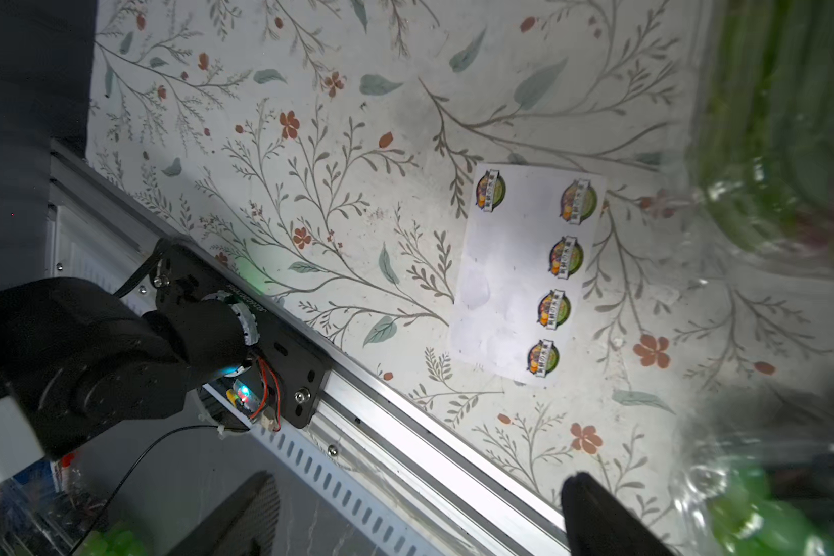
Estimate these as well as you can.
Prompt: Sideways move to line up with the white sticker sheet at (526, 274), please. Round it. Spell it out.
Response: six centimetres right

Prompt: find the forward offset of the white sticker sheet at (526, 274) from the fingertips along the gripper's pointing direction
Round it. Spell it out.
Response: thirteen centimetres

